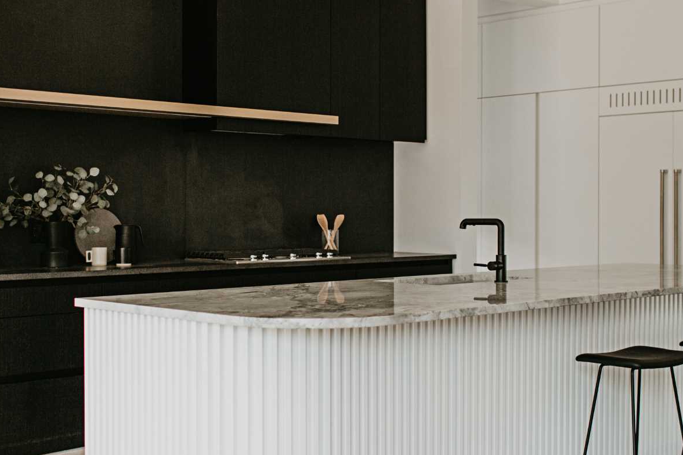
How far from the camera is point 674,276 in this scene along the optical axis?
461 centimetres

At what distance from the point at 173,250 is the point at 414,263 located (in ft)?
4.87

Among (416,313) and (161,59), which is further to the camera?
(161,59)

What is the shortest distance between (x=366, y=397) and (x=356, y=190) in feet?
12.1

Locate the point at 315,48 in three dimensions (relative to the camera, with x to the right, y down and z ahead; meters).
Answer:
(-0.15, -1.05, 6.01)

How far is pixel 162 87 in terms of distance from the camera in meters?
5.68

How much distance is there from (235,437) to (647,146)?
4.51 metres

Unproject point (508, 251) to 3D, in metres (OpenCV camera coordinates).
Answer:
(1.22, 0.17, 7.51)

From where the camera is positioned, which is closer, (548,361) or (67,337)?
(548,361)

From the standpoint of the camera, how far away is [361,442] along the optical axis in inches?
124

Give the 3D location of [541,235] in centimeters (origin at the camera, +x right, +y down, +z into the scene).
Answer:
(142, 6, 729)

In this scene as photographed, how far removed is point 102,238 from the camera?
17.6 feet

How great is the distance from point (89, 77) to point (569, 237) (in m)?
3.51

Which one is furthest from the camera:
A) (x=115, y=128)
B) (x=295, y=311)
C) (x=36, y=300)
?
(x=115, y=128)

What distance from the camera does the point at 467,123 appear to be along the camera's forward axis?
21.5 feet

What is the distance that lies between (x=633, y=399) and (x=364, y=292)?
45.1 inches

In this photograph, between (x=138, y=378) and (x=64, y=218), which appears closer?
(x=138, y=378)

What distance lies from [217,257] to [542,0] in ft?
9.97

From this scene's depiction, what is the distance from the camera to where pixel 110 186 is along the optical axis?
18.1 ft

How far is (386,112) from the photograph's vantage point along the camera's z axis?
255 inches

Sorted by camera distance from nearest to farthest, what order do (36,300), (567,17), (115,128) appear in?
(36,300) < (115,128) < (567,17)

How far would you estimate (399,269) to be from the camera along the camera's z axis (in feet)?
20.3

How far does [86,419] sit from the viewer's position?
3.57m
